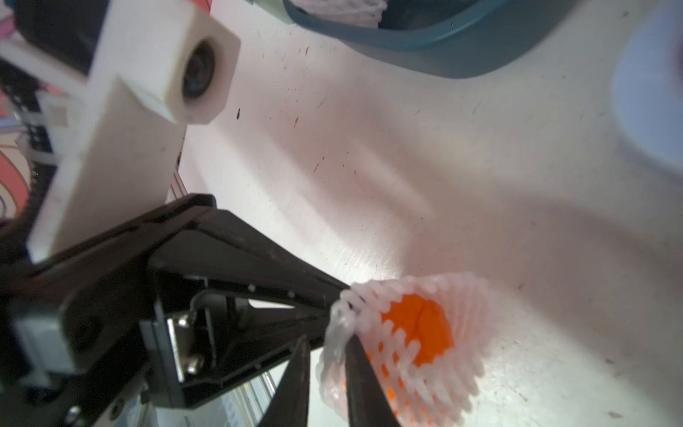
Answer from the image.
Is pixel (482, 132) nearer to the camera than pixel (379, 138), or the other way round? pixel (482, 132)
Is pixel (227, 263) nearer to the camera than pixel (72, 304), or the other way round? pixel (72, 304)
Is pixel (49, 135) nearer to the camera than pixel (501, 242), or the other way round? pixel (49, 135)
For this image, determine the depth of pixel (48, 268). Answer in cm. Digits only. 6.9
